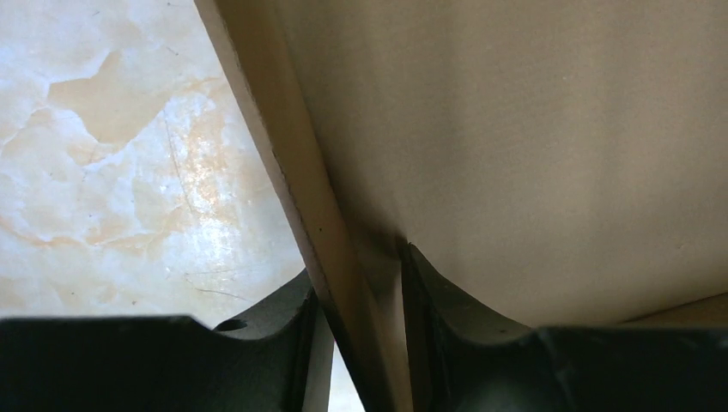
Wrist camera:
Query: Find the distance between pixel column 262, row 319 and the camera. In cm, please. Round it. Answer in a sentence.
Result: Seen from the camera, pixel column 262, row 319 lies at a depth of 7 centimeters.
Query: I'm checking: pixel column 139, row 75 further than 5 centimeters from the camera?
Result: Yes.
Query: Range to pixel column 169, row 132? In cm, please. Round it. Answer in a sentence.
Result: The range from the camera to pixel column 169, row 132 is 14 centimeters.
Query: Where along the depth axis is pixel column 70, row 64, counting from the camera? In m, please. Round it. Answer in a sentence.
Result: The camera sees pixel column 70, row 64 at a depth of 0.13 meters.
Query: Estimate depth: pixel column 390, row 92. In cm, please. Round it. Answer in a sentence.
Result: In this image, the depth of pixel column 390, row 92 is roughly 13 centimeters.
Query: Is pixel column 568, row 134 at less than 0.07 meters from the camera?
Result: No.
